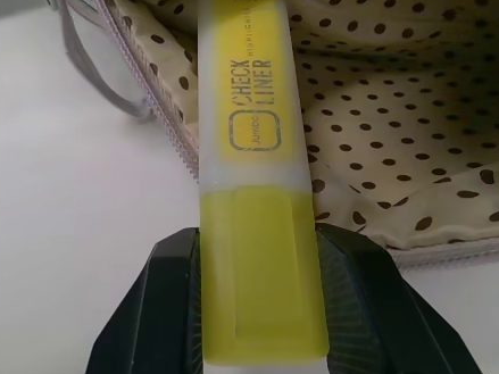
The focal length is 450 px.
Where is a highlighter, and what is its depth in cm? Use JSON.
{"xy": [263, 312], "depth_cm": 8.5}
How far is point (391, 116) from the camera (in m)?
0.14
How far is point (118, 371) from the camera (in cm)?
6.1
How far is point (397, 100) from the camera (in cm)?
14.9
